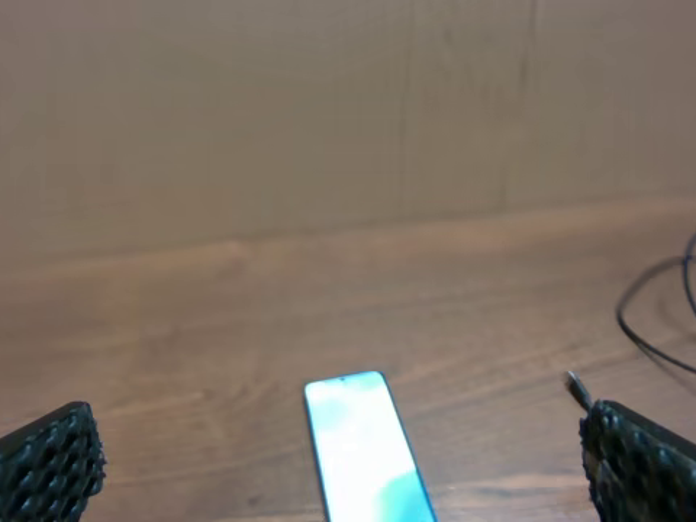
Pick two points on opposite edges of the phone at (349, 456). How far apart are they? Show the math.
Actual span ≈ 7.3 cm
Endpoints: (318, 462), (407, 445)
Apparent span = √((407 − 318)² + (462 − 445)²) = 91 px
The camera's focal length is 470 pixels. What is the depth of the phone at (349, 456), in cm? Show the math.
Distance = focal length × actual span / apparent span = 470 × 7.3 / 91 = 37.7 cm
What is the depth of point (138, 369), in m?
0.468
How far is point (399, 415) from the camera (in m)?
0.409
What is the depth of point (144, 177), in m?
0.586
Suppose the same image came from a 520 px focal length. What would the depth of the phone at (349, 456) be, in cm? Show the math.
Distance = focal length × actual span / apparent span = 520 × 7.3 / 91 = 41.7 cm
